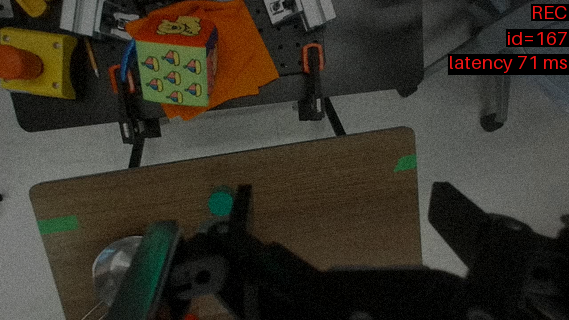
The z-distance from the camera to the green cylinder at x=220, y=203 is 50 cm.
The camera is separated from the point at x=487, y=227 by 12 cm.
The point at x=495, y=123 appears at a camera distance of 126 cm.
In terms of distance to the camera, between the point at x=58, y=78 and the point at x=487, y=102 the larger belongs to the point at x=487, y=102.
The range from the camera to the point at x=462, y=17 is 121 cm.
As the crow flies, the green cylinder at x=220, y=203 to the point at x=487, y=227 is 42 cm.
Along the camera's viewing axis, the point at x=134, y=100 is 50 cm out.
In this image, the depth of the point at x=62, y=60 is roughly 45 cm.
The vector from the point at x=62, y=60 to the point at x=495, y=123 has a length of 138 cm.
